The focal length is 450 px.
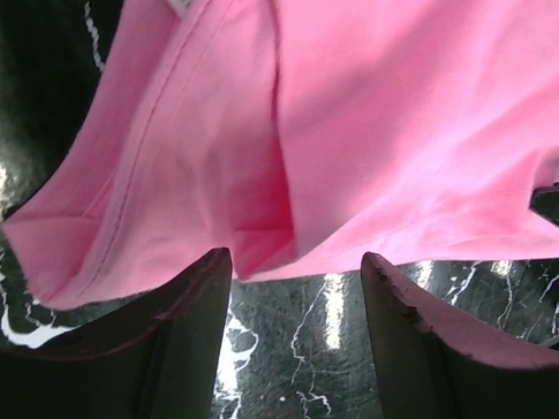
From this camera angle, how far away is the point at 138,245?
143 mm

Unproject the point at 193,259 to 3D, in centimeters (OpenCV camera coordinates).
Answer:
(-3.1, 1.8, 16.4)

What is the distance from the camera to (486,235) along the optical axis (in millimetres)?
227

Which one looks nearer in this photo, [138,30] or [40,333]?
[138,30]

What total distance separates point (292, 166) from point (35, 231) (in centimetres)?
8.1

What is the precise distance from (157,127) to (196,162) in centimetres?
2.2

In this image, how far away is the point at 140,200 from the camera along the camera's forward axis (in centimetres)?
13.3

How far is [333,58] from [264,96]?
0.03 metres

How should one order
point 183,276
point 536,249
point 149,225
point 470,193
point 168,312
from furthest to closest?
point 536,249 > point 470,193 > point 149,225 > point 183,276 > point 168,312

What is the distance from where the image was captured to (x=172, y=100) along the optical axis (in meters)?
0.12

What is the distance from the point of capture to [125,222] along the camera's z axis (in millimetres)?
129

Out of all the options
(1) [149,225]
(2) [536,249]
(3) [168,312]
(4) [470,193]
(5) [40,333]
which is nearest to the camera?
(3) [168,312]

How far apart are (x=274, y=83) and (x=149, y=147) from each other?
0.145 feet

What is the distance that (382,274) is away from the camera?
0.394 feet

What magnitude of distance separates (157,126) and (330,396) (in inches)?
8.19

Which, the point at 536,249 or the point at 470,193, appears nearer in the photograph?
the point at 470,193

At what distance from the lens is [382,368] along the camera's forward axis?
0.12 metres

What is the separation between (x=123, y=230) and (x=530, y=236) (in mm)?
224

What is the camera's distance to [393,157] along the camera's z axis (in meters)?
0.15

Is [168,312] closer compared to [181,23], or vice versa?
[168,312]

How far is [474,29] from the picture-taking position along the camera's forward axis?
14.8 cm

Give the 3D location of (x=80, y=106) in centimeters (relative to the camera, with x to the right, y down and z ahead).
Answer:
(-5.8, -3.0, 13.2)

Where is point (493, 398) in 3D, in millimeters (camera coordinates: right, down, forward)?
(25, 22, 50)
